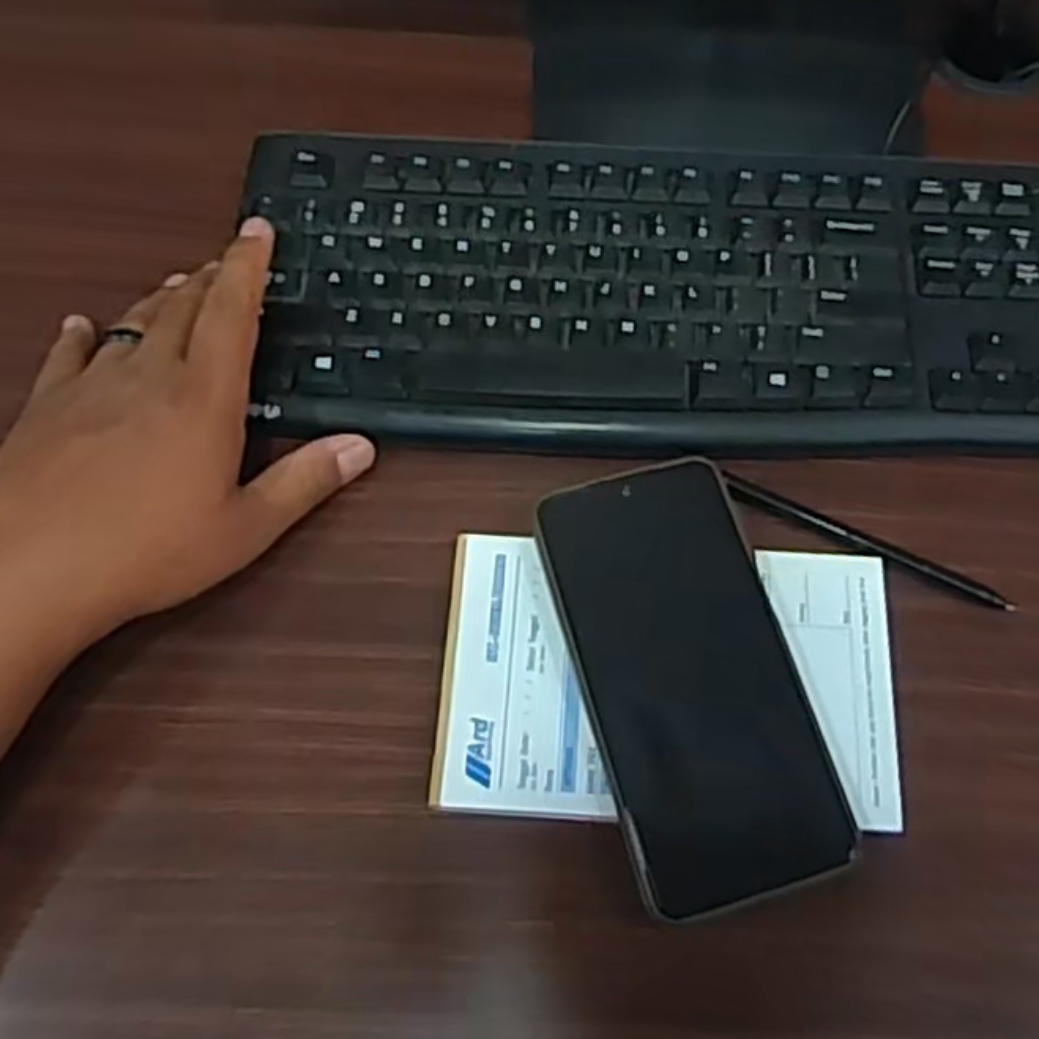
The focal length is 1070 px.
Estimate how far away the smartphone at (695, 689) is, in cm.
39.6
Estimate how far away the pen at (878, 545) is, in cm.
42.9
